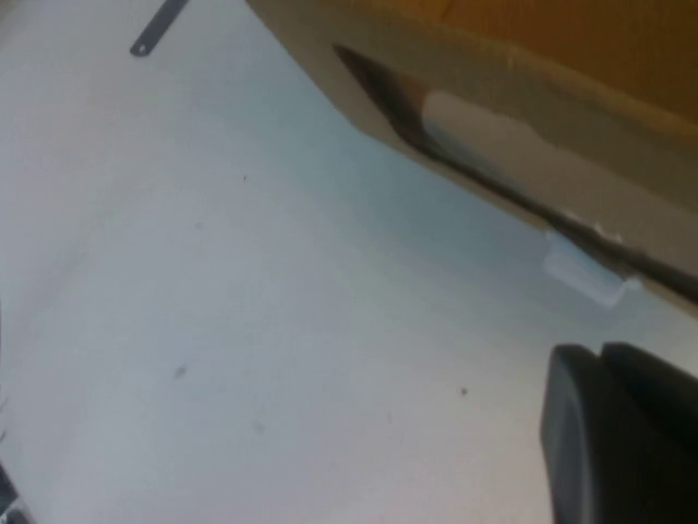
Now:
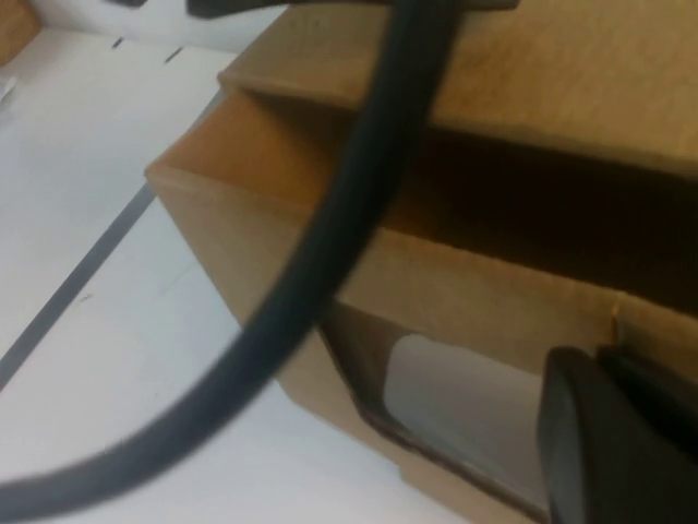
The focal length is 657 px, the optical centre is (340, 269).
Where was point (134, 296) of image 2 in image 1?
out of view
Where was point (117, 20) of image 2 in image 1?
out of view
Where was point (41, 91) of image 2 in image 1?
out of view
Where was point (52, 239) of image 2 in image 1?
out of view
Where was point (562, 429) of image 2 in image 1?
on the gripper
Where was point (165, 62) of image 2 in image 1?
out of view
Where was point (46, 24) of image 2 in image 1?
out of view
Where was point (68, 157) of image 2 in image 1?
out of view
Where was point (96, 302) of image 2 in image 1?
out of view
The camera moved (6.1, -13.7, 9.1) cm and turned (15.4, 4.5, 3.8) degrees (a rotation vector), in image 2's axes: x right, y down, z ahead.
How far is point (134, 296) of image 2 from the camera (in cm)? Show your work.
Match in image 1: out of view, so can't triangulate
Depth by eye: about 63.6 cm
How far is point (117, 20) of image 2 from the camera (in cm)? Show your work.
Match in image 1: out of view, so can't triangulate
Depth by eye: about 105.6 cm
